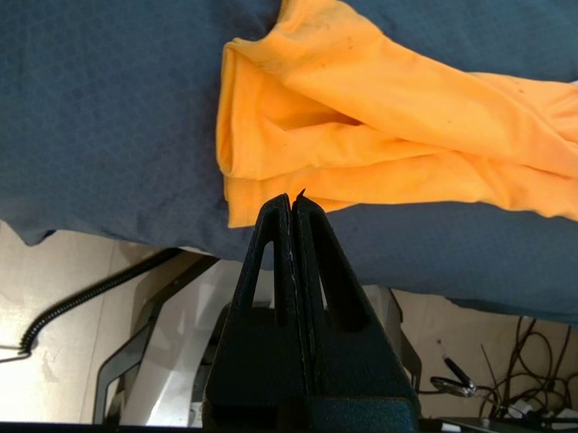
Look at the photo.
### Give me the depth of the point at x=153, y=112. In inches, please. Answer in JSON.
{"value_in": 9.3}

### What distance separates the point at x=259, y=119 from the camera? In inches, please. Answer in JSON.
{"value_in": 9.4}

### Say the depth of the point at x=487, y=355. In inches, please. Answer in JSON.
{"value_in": 47.3}

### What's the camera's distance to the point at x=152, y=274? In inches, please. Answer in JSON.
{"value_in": 32.6}

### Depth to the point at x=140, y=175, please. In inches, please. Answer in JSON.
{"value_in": 9.9}

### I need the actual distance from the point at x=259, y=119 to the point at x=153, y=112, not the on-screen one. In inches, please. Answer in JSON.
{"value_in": 2.6}

